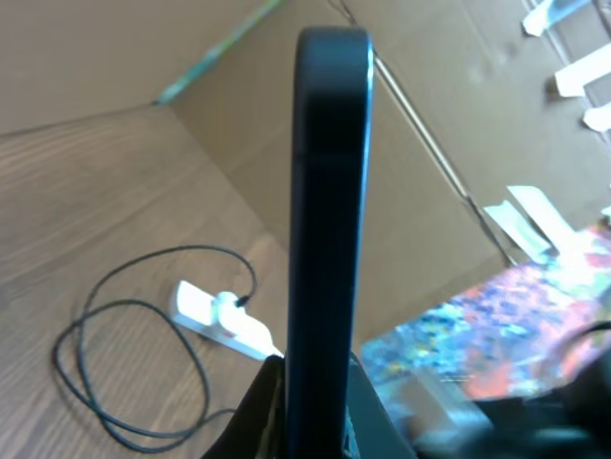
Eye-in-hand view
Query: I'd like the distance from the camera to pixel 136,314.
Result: 535 mm
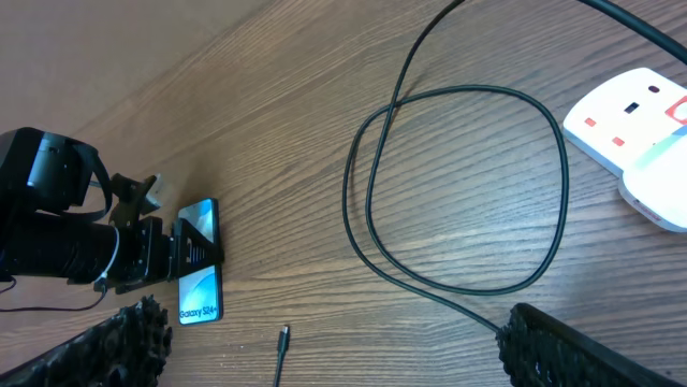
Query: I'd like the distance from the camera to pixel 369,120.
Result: 373 mm
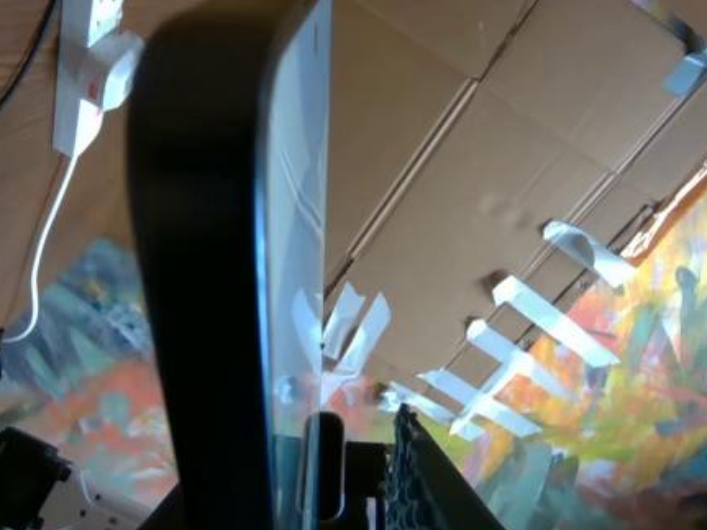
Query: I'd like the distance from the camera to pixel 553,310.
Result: 1113 mm
